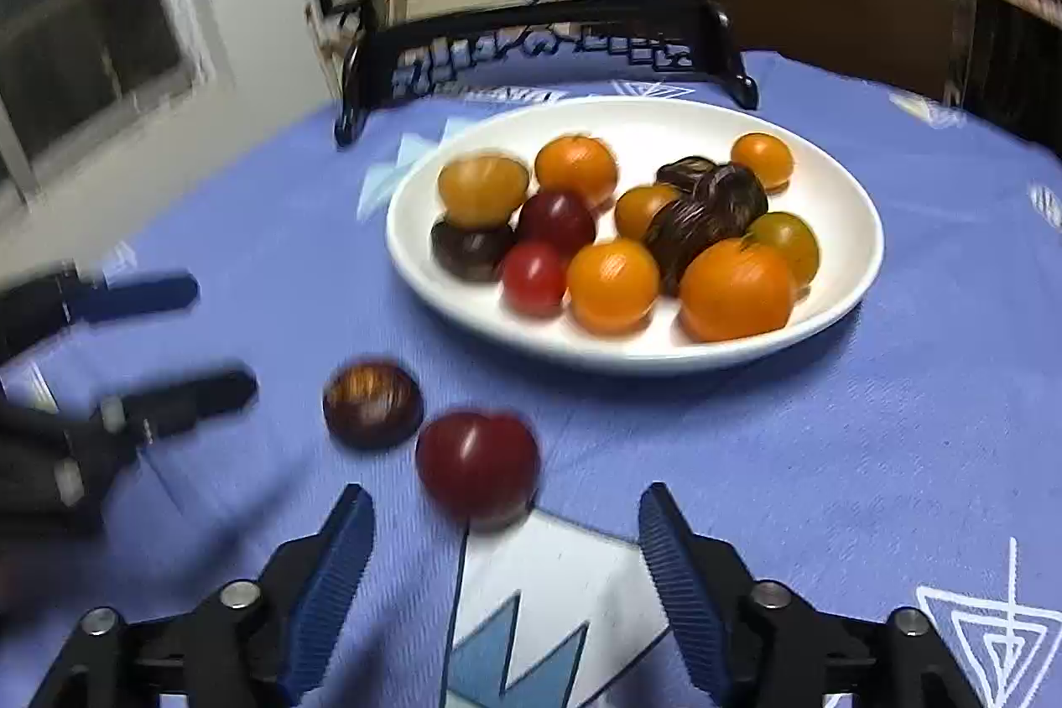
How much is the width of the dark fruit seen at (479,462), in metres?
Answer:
0.038 metres.
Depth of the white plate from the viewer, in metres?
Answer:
0.322 metres.
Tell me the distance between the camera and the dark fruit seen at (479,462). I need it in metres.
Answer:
0.151 metres.
